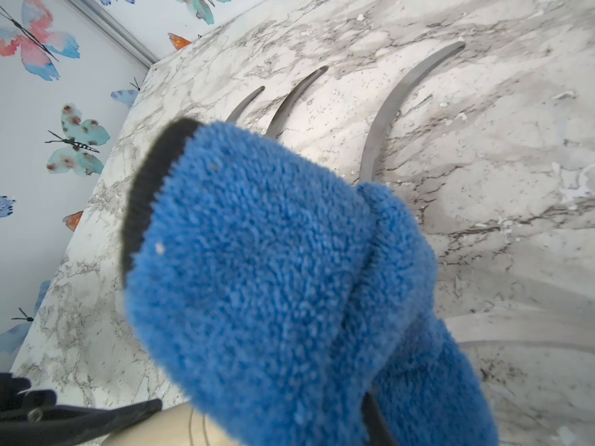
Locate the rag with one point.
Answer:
[267, 278]

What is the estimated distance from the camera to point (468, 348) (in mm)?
143

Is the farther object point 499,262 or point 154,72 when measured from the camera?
point 154,72

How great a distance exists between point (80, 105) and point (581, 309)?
33.80 inches

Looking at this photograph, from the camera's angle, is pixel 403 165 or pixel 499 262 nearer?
pixel 499 262

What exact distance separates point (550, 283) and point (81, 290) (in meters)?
0.59

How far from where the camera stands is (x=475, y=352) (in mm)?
140

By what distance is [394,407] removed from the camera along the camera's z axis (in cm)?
6.7

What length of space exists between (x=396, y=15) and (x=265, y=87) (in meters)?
0.18

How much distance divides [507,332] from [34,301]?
0.78 meters

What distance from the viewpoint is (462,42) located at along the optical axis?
0.21m

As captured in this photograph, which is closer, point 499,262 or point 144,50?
point 499,262

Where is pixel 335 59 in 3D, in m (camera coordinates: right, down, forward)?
(0.047, -0.182, 0.295)

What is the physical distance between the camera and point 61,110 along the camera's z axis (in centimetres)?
58.4

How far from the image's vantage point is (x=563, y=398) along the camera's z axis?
4.56 inches

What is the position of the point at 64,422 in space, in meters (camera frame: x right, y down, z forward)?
(-0.107, 0.086, 0.124)

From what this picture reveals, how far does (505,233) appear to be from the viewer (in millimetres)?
150

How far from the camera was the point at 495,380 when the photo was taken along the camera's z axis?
0.13 meters
